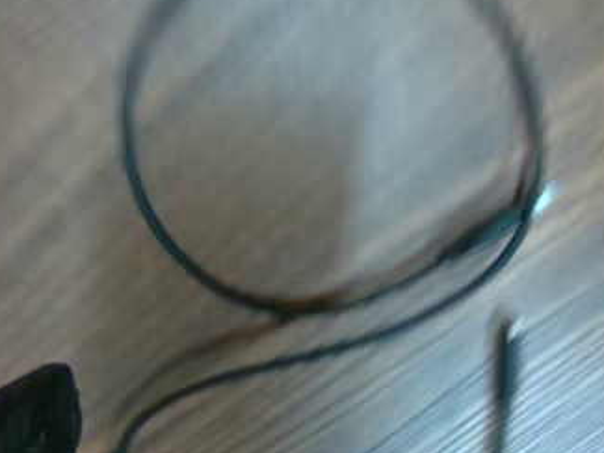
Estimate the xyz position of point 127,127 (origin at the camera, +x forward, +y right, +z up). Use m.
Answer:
(0.235, -0.065, 0.038)

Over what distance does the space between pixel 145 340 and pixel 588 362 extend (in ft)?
0.605

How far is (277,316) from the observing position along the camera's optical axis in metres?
0.248

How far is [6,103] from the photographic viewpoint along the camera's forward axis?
234mm

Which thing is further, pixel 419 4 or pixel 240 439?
pixel 240 439

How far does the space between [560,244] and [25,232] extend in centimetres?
21.2

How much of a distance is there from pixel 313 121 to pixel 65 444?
0.160m

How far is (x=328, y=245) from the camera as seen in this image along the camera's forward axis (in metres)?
0.243

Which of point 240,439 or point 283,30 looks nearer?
point 283,30

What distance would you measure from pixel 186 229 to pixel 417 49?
11.4 centimetres

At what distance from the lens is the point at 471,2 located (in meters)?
0.226

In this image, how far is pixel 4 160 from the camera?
238 millimetres

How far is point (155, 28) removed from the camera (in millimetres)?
229

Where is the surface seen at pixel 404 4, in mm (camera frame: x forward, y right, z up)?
(226, 40, 86)

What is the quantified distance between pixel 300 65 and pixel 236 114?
0.031 metres

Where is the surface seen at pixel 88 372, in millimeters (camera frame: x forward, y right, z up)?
(252, -83, -57)

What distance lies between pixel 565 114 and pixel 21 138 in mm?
212

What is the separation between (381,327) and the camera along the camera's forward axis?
0.815 ft

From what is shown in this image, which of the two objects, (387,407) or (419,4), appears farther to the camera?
(387,407)

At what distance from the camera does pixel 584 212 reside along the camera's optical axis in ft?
0.787

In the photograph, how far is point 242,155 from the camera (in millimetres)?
237
